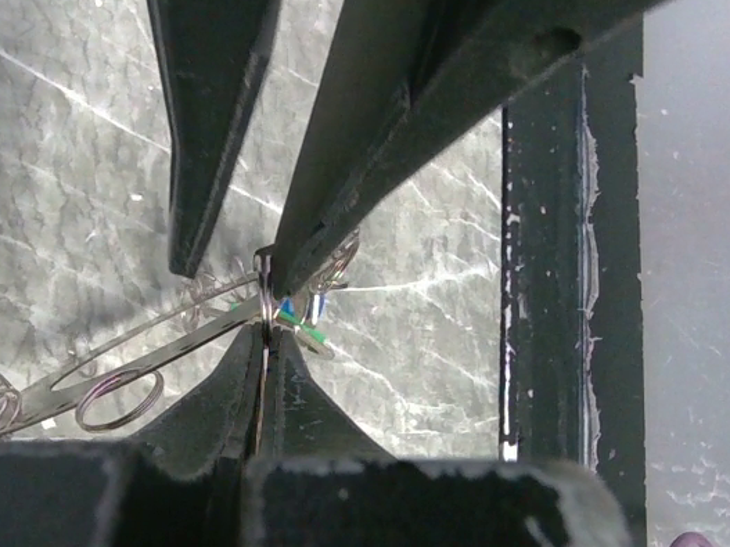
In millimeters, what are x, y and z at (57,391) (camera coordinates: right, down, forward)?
(-138, 53, 255)

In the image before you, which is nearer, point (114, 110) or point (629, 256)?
point (114, 110)

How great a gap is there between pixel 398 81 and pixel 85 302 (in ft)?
0.726

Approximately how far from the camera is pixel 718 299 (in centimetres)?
48.0

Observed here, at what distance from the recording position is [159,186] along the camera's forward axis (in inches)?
11.27

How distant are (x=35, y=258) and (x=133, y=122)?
0.266ft

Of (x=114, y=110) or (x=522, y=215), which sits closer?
(x=114, y=110)

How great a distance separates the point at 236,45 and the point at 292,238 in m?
0.057

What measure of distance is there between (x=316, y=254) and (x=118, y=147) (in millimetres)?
198

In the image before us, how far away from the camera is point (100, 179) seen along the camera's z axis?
0.273 meters

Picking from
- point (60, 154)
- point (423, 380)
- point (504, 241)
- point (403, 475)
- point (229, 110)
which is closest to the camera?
point (403, 475)

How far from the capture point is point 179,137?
0.307 feet

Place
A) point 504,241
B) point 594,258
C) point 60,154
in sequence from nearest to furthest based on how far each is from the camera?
point 60,154 → point 504,241 → point 594,258

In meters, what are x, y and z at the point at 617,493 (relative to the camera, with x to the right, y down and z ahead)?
(0.162, 0.143, 0.409)

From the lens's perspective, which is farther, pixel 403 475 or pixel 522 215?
pixel 522 215

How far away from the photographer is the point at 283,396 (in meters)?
0.096

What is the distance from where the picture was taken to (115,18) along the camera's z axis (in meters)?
0.283

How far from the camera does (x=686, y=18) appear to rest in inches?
19.51

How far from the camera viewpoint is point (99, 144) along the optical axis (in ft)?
0.898

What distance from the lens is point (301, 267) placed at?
12.8 centimetres

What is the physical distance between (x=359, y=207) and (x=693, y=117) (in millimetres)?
464

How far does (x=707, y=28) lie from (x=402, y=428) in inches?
16.33

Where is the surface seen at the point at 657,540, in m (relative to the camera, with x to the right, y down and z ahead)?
(0.194, 0.179, 0.424)
